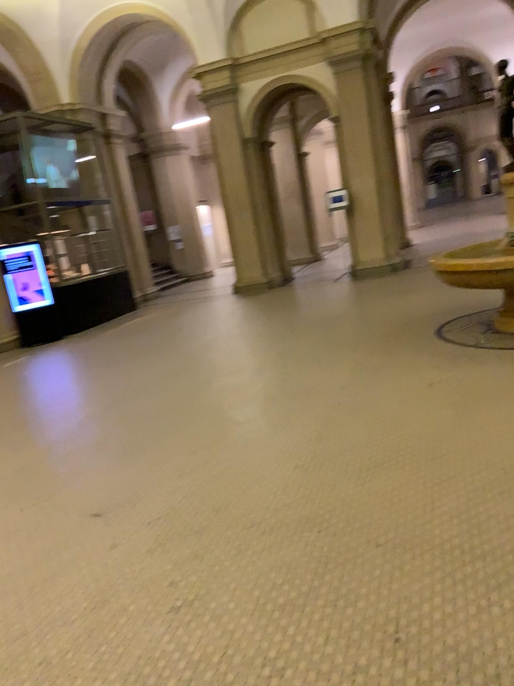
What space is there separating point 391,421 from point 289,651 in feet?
6.88

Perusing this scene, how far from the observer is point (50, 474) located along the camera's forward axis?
3.91 m

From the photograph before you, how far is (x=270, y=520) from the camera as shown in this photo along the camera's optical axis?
2.83 meters

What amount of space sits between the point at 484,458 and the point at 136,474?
6.91 feet

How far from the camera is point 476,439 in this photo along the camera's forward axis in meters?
3.32

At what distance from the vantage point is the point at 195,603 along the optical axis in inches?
90.7

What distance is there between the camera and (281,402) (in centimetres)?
461

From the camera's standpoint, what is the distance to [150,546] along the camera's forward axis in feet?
9.09

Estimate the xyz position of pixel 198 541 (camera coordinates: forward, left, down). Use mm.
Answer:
(2742, 278, 992)

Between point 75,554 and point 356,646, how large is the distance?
5.04 ft

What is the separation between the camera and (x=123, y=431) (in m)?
4.54

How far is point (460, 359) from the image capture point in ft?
15.9

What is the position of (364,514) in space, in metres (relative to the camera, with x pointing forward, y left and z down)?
(2.73, -0.52, 0.86)

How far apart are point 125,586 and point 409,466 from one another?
1.60 m

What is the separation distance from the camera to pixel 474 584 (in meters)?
2.12

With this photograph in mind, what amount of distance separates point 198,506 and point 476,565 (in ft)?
4.80

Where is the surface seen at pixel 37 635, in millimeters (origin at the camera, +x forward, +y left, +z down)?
(2275, 874, 1198)
